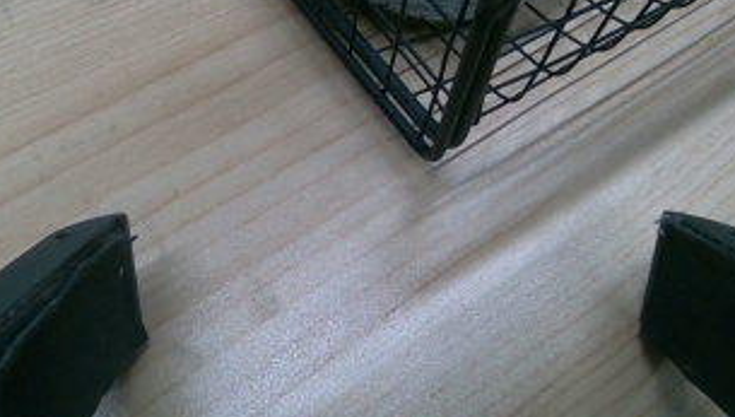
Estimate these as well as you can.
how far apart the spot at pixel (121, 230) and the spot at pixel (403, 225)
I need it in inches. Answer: about 2.1 in
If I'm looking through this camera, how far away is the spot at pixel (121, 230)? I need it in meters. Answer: about 0.078 m
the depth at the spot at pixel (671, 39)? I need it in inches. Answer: about 5.3 in
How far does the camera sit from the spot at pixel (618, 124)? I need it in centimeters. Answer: about 12.2 cm
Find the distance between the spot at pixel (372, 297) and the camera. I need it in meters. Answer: about 0.101 m
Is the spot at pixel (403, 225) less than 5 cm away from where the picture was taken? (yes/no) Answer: no
